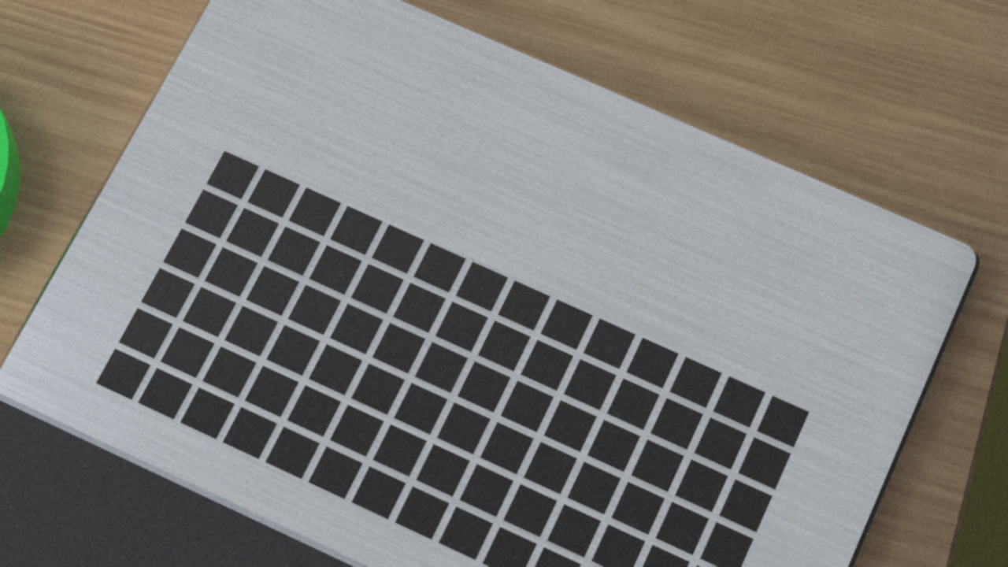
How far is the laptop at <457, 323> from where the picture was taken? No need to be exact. 88 centimetres.
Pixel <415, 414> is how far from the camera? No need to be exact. 86 centimetres.
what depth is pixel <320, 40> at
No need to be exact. 92 centimetres.
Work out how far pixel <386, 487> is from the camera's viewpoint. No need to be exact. 85 centimetres.
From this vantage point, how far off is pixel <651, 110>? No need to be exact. 91 centimetres.
